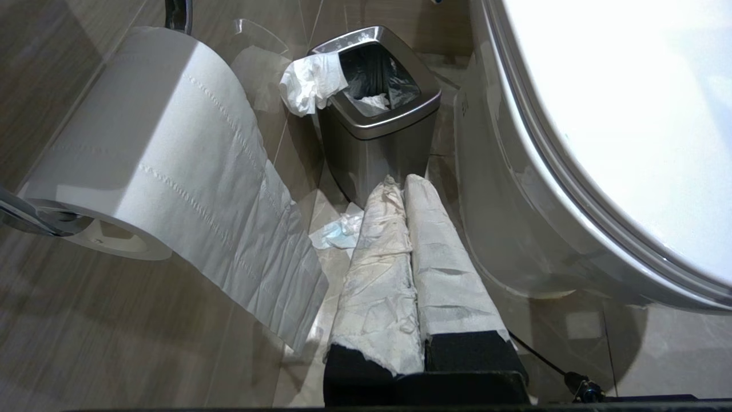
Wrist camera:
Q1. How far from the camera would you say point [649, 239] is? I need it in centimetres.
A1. 30.2 centimetres

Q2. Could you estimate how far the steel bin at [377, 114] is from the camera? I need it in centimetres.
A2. 57.2 centimetres

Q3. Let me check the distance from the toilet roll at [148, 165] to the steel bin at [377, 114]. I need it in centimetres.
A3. 45.3 centimetres

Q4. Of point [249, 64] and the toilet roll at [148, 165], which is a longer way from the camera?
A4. point [249, 64]

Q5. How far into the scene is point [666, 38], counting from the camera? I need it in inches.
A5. 16.1 inches

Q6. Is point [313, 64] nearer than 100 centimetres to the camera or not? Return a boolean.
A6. true

